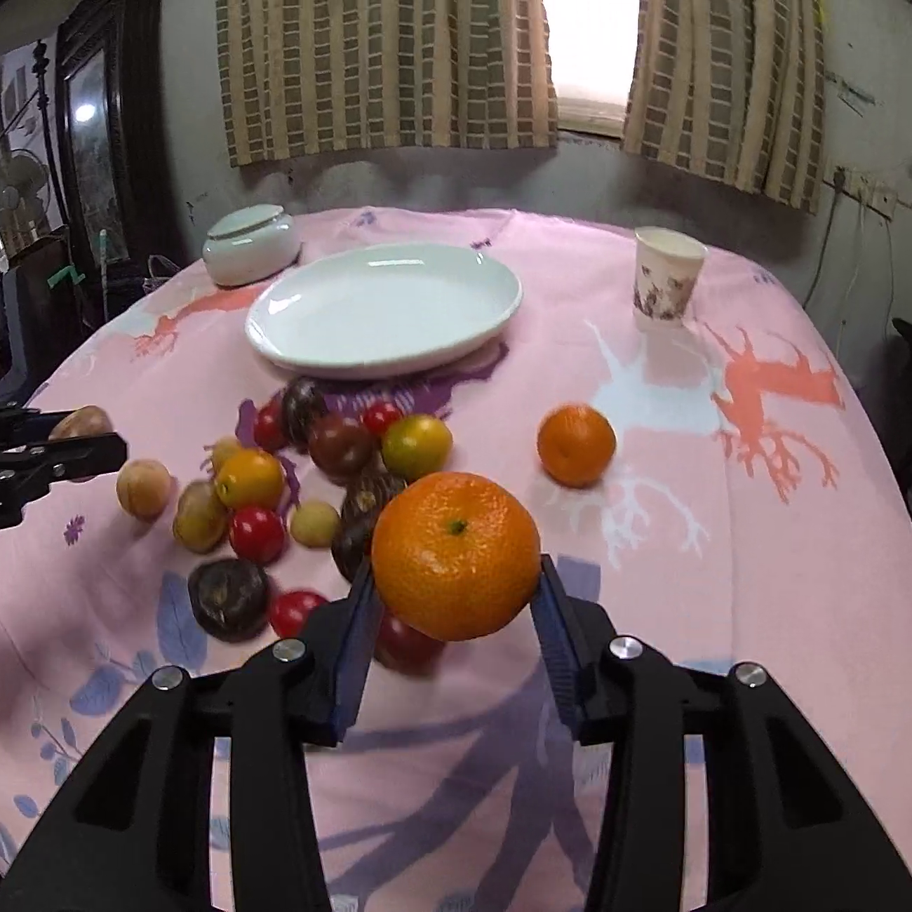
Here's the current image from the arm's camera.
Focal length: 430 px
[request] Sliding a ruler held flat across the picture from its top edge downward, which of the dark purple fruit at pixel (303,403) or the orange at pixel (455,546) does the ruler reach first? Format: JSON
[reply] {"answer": "the dark purple fruit"}
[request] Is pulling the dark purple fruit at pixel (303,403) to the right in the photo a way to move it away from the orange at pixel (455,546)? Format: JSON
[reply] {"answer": "no"}
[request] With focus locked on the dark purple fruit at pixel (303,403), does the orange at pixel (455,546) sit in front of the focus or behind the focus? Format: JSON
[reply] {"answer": "in front of the focus"}
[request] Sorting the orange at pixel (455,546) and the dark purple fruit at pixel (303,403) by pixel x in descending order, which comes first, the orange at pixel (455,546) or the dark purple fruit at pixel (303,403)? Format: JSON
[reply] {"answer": "the orange"}
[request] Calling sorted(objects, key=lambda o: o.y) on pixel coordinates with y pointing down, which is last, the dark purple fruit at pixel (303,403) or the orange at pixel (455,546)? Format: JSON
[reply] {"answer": "the orange"}
